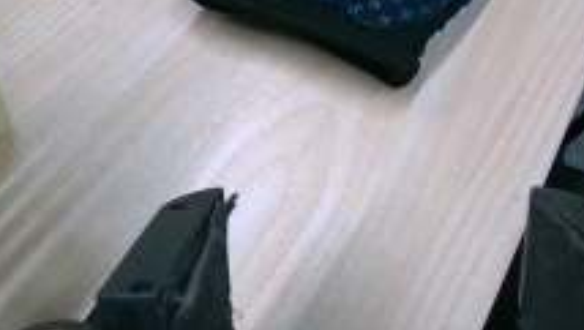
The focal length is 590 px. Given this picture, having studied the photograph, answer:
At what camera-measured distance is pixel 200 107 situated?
163mm

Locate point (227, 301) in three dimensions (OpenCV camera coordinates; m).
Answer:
(-0.011, 0.023, 0.100)

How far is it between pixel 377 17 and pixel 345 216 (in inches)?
2.42

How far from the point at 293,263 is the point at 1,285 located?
6.5cm

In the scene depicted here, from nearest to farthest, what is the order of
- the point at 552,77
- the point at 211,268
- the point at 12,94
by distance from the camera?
the point at 211,268 → the point at 12,94 → the point at 552,77

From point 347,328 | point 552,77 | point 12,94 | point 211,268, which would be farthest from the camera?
point 552,77

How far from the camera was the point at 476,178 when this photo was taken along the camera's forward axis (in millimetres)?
159

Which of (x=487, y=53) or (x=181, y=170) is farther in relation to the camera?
(x=487, y=53)

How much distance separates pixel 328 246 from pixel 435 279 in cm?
2.7

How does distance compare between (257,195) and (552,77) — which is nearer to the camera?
(257,195)

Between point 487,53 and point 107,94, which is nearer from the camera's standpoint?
point 107,94

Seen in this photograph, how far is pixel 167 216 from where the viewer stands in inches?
3.61

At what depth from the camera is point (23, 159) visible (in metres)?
0.150

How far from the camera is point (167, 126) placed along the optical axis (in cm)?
15.9

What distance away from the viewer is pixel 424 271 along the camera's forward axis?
0.143m

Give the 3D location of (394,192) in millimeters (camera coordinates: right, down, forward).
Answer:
(27, 7, 154)

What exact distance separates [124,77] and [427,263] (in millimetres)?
95

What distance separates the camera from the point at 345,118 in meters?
0.166

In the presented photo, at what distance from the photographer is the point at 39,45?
16.9cm

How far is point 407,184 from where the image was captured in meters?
0.156

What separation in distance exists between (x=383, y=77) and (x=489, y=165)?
39 mm

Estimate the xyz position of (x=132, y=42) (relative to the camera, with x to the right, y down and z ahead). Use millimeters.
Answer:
(-45, -35, 173)

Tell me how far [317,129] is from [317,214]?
26mm
